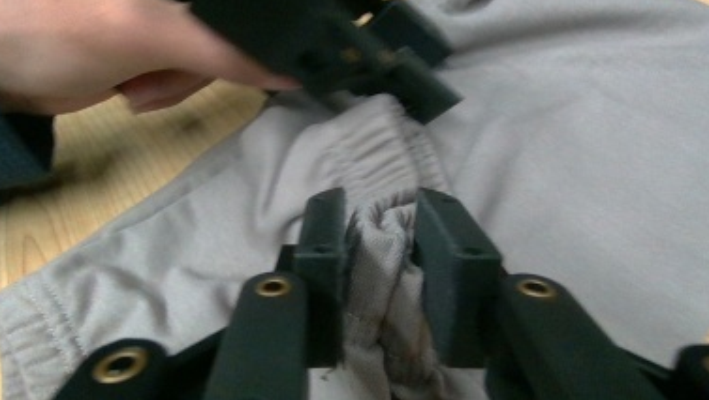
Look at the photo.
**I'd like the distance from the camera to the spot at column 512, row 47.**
223 mm

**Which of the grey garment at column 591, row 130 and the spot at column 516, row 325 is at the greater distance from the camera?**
The grey garment at column 591, row 130

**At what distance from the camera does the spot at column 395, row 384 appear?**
97 mm

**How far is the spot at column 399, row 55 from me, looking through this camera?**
157 mm

